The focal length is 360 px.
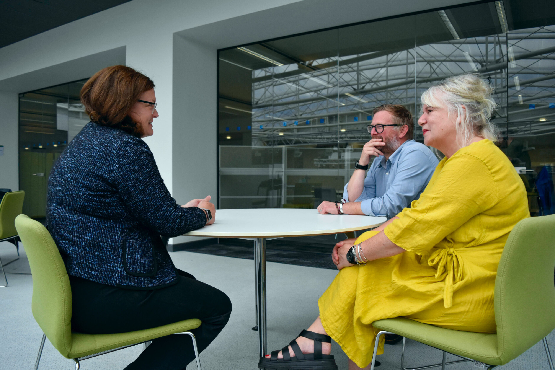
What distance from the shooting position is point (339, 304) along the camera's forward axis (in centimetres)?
132

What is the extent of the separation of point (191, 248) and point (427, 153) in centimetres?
393

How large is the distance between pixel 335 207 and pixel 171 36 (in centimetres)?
396

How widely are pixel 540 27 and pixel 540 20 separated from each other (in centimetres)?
8

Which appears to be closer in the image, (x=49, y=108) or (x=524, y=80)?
(x=524, y=80)

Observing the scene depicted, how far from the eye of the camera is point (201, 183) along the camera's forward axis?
5.48 m

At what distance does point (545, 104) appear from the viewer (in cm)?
374

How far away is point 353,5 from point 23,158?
27.3 ft

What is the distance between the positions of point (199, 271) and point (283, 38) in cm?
354

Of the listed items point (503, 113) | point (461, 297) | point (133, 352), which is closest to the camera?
point (461, 297)

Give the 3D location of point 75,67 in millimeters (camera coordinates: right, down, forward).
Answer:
(-3709, -2145, 6598)

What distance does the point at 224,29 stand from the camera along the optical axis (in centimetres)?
491

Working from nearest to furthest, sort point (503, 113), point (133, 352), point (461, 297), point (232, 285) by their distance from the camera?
point (461, 297), point (133, 352), point (232, 285), point (503, 113)

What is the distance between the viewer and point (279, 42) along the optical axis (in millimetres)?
5375

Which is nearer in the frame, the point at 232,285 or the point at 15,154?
the point at 232,285

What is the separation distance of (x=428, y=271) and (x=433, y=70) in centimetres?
368

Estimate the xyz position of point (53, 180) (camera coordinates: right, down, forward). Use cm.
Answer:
(-76, -1, 121)

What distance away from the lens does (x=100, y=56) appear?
592 centimetres

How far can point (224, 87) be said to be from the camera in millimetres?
5828

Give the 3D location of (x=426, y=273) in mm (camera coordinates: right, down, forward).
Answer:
(518, 306, 1251)

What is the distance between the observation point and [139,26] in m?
5.27

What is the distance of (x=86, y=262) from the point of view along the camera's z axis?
3.77 ft

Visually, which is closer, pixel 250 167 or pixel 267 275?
pixel 267 275
